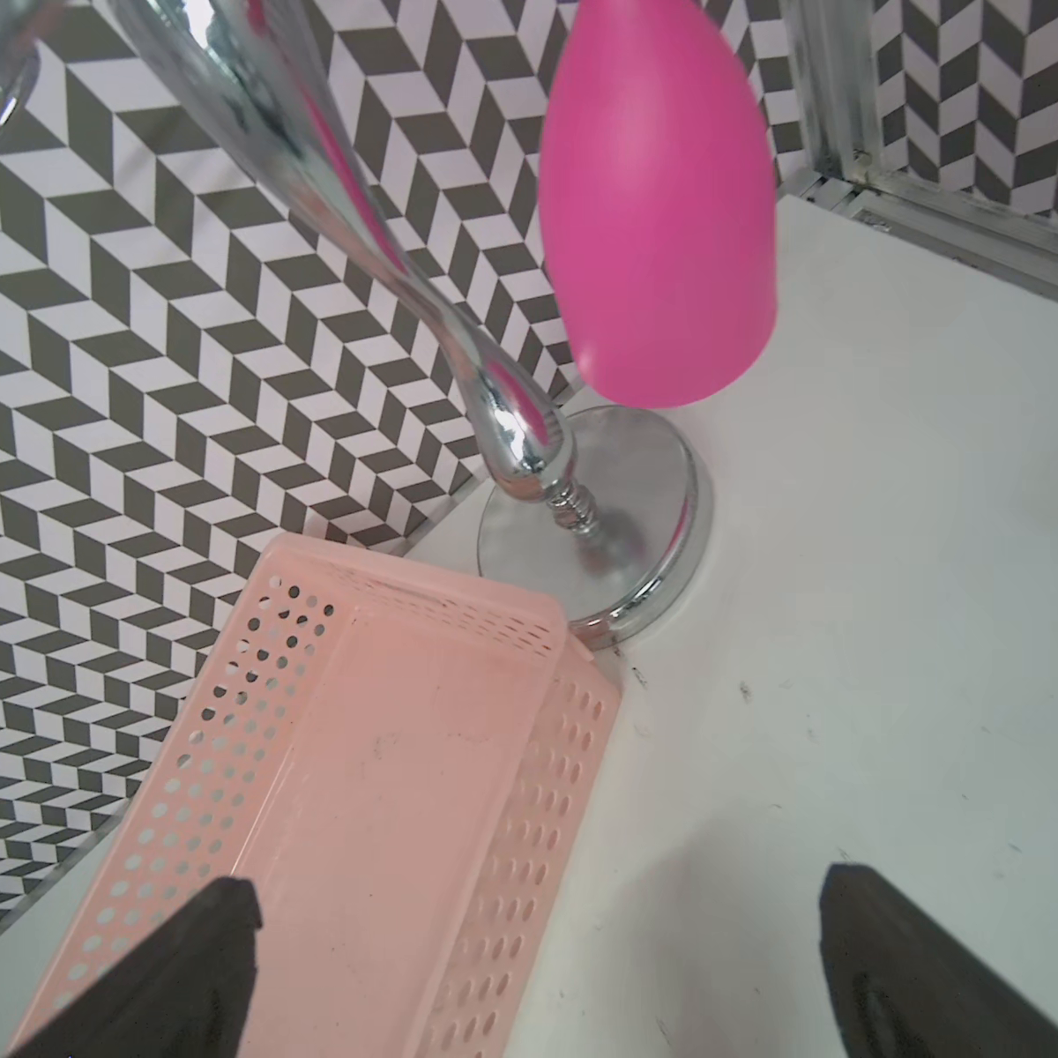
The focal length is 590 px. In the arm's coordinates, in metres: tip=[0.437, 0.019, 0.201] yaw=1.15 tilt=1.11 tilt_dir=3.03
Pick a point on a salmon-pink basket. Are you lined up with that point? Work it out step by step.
Salmon-pink basket: at (372, 773)
Spot straight below the gripper: (769, 932)
Offset right in the picture: about -0.212 m
Offset up in the picture: about 0.078 m
Picture right, in the arm's axes = (cos(yaw), sin(yaw)) = (cos(1.15), sin(1.15)) = (0.408, 0.913)
Picture up, in the arm's axes = (-sin(yaw), cos(yaw)) = (-0.913, 0.408)
Move = offset right * picture right + offset up * picture up = -0.212 * (0.408, 0.913) + 0.078 * (-0.913, 0.408) = (-0.158, -0.162) m
Goal = tip + move = (0.437, 0.019) + (-0.158, -0.162) = (0.279, -0.143) m
Length of the move = sqrt((-0.158)^2 + (-0.162)^2) = 0.226 m
Lined up (within 0.02 m)? 0.226 >= 0.02, so no
